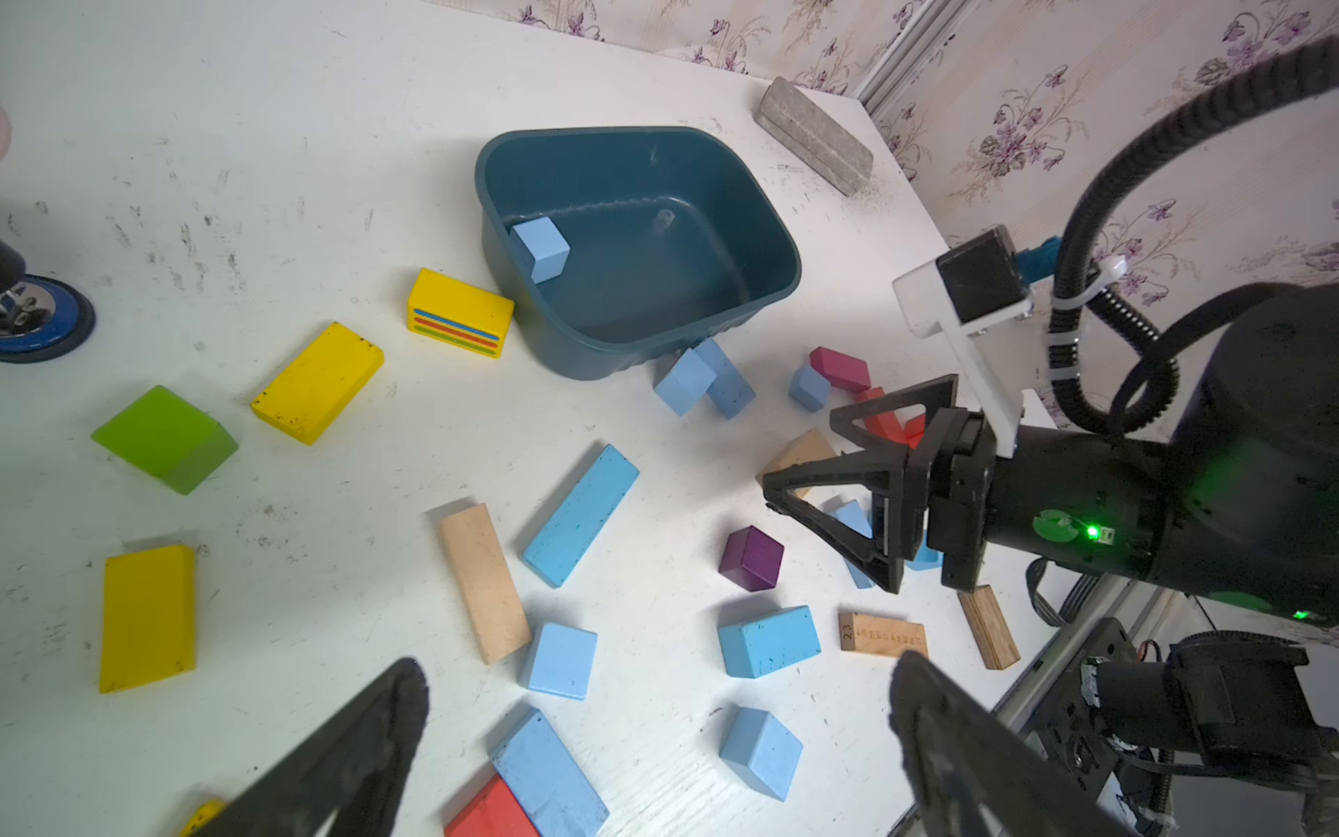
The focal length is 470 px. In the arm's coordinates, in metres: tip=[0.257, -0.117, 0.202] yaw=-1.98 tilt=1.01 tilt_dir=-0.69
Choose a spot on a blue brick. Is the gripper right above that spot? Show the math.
Blue brick: pixel (555, 672)
Where the gripper would land: (524, 678)
Error right in the picture ≈ 0.014 m
Error up in the picture ≈ 0.002 m
Picture right, in the arm's axes = (cos(yaw), sin(yaw)) = (cos(-1.98), sin(-1.98)) = (-0.398, -0.917)
Picture up, in the arm's axes = (-sin(yaw), cos(yaw)) = (0.917, -0.398)
Move = error right × picture right + error up × picture up = 0.014 × (-0.398, -0.917) + 0.002 × (0.917, -0.398) = (-0.004, -0.014) m
Goal = tip + move = (0.257, -0.117) + (-0.004, -0.014) = (0.253, -0.131) m
Distance to move = √((-0.004)² + (-0.014)²) = 0.015 m
Lined up (within 0.02 m)? 0.015 < 0.02, so yes
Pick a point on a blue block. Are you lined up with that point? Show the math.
Blue block: pixel (555, 794)
Where the gripper would land: (524, 678)
Error right in the picture ≈ 0.023 m
Error up in the picture ≈ -0.047 m
Picture right, in the arm's axes = (cos(yaw), sin(yaw)) = (cos(-1.98), sin(-1.98)) = (-0.398, -0.917)
Picture up, in the arm's axes = (-sin(yaw), cos(yaw)) = (0.917, -0.398)
Move = error right × picture right + error up × picture up = 0.023 × (-0.398, -0.917) + (-0.047) × (0.917, -0.398) = (-0.052, -0.002) m
Goal = tip + move = (0.257, -0.117) + (-0.052, -0.002) = (0.205, -0.119) m
Distance to move = √((-0.052)² + (-0.002)²) = 0.052 m
Lined up (within 0.02 m)? 0.052 ≥ 0.02, so no
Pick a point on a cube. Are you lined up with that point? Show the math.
Cube: pixel (160, 434)
Where the gripper would land: (524, 678)
Error right in the picture ≈ -0.168 m
Error up in the picture ≈ 0.089 m
Picture right, in the arm's axes = (cos(yaw), sin(yaw)) = (cos(-1.98), sin(-1.98)) = (-0.398, -0.917)
Picture up, in the arm's axes = (-sin(yaw), cos(yaw)) = (0.917, -0.398)
Move = error right × picture right + error up × picture up = -0.168 × (-0.398, -0.917) + 0.089 × (0.917, -0.398) = (0.148, 0.119) m
Goal = tip + move = (0.257, -0.117) + (0.148, 0.119) = (0.405, 0.002) m
Distance to move = √(0.148² + 0.119²) = 0.190 m
Lined up (within 0.02 m)? 0.190 ≥ 0.02, so no
